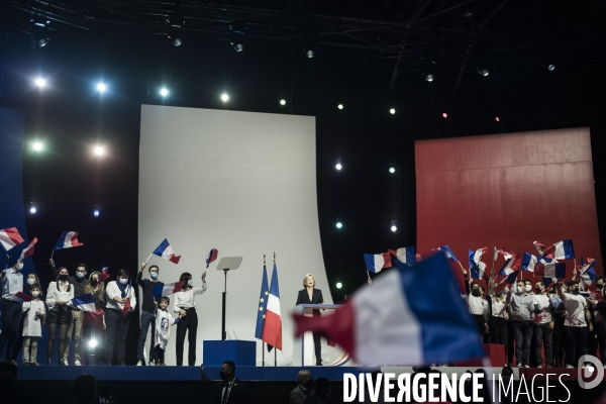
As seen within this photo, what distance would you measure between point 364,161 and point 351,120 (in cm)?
95

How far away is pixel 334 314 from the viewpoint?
2.80 metres

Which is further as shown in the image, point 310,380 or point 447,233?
point 447,233

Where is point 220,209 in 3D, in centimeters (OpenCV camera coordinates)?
(-171, 16, 1360)

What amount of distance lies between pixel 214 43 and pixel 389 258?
19.5ft

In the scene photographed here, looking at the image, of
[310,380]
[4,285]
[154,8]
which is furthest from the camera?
[154,8]

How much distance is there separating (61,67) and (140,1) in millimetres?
2313

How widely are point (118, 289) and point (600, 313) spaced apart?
24.8 ft

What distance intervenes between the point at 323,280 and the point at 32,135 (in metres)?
6.42

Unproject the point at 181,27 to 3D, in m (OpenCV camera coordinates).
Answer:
(-2.28, -3.26, 12.27)

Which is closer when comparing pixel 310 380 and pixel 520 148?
pixel 310 380

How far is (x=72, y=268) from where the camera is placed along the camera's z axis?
1241 cm

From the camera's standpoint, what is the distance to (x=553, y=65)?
13453mm

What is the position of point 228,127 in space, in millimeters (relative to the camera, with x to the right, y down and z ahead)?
(-1588, -1588, 14008)

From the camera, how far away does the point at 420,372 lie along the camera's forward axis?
15.5 feet

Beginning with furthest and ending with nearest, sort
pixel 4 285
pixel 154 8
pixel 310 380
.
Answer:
pixel 154 8, pixel 4 285, pixel 310 380

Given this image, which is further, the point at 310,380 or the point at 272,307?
the point at 272,307

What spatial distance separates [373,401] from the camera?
6566mm

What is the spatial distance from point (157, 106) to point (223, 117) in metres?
1.41

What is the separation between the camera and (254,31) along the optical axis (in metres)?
13.1

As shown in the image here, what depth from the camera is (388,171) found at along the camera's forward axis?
47.5 ft

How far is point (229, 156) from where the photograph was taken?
13.9m

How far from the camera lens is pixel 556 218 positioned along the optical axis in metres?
13.9
